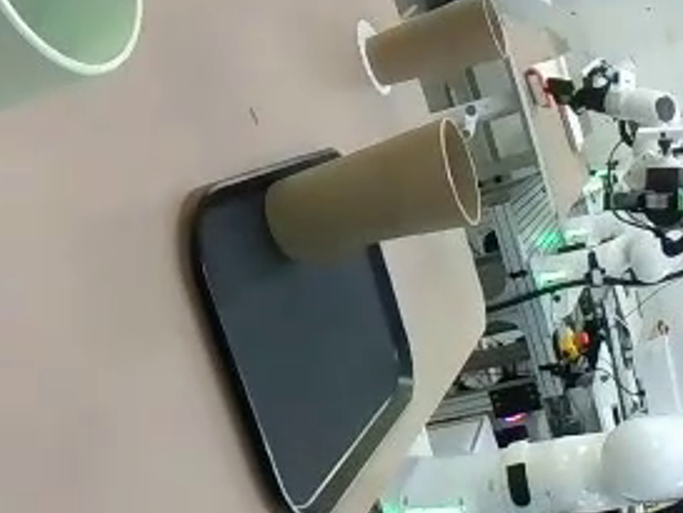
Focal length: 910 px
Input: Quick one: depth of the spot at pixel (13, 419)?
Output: Roughly 42.2 cm.
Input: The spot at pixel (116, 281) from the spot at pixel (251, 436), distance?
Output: Roughly 16.5 cm.
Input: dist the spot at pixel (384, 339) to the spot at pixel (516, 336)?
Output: Roughly 197.9 cm.
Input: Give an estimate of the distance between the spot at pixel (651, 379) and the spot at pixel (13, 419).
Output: Roughly 254.8 cm.
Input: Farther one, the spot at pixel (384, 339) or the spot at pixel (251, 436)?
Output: The spot at pixel (384, 339).
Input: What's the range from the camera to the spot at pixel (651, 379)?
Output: Roughly 268.9 cm.
